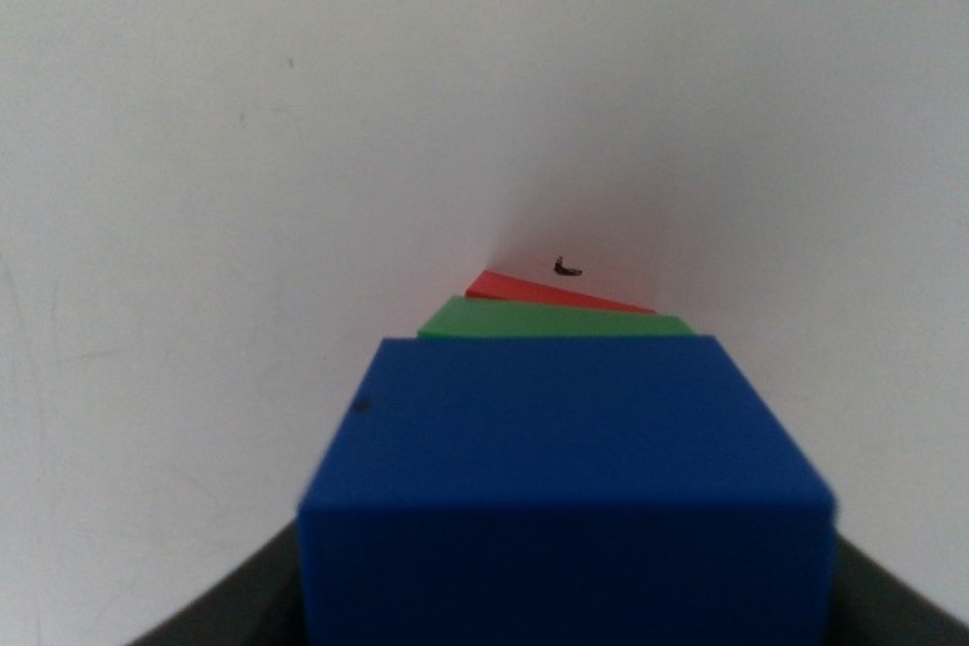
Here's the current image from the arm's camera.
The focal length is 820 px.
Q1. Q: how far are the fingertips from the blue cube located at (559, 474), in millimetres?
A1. roughly 43 millimetres

